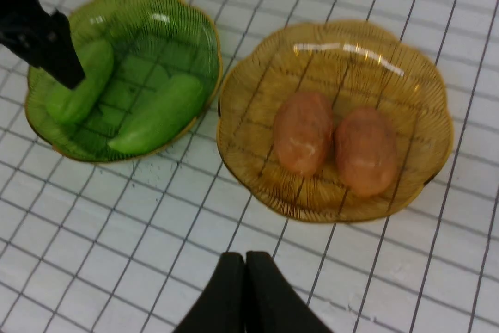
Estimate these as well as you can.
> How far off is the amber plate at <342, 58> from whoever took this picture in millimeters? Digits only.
516
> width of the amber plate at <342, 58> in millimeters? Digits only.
250
